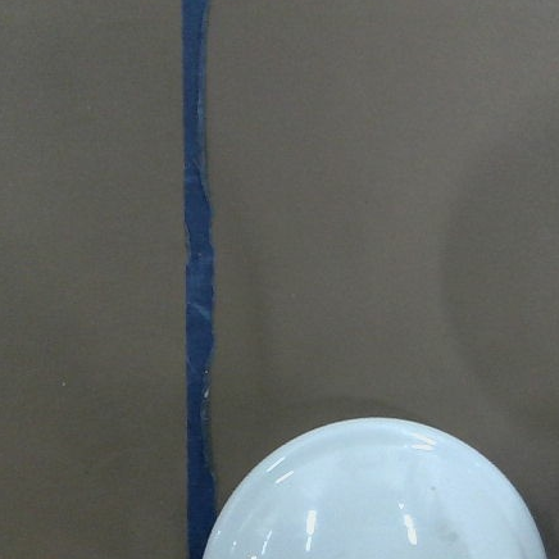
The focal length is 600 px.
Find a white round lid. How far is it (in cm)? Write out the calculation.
Location: (371, 514)
Endpoints: (221, 514), (530, 514)
Apparent span = 530 - 221 = 309 px
True span ≈ 9.6 cm
Distance from the camera = focal length * true span / apparent span = 600 * 9.6 / 309 = 18.6 cm
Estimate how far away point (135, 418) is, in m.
0.195
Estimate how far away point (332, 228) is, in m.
0.201
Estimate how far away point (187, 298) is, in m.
0.197
